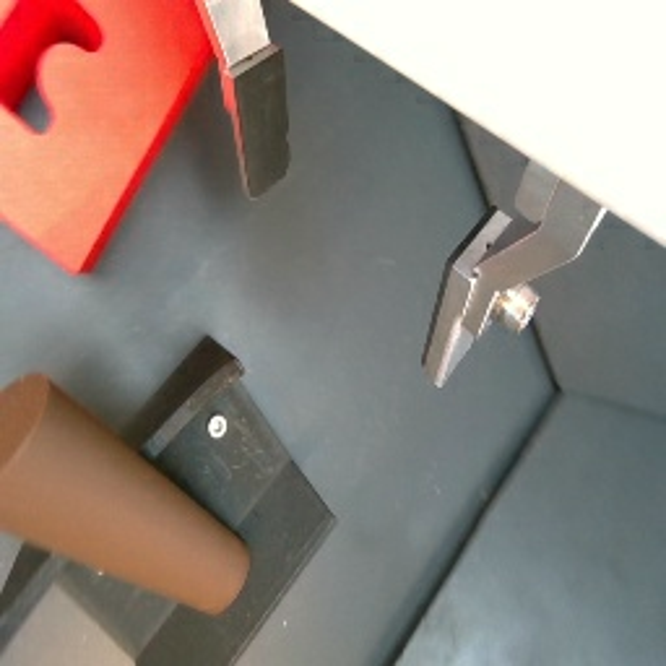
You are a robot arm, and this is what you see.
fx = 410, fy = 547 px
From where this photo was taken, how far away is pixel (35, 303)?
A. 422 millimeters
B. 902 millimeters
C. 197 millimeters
C. 197 millimeters
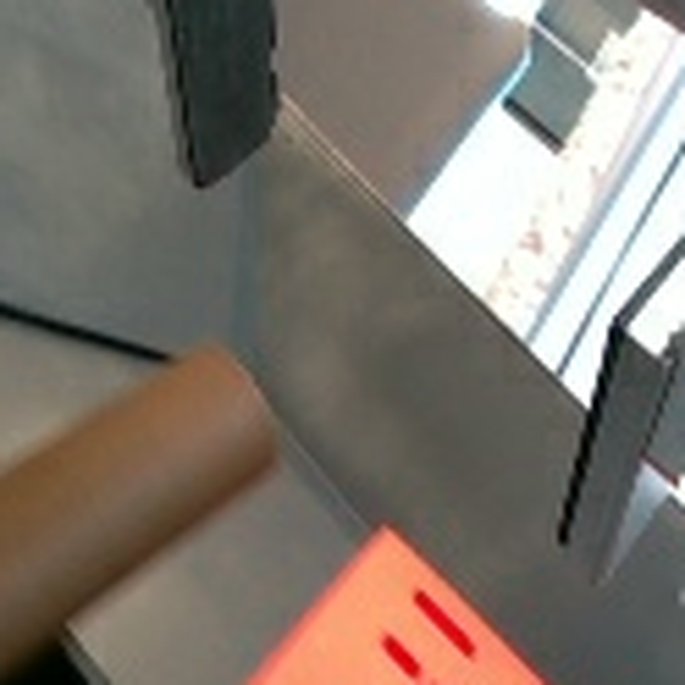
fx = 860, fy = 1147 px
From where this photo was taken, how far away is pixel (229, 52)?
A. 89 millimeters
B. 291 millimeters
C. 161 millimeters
C. 161 millimeters
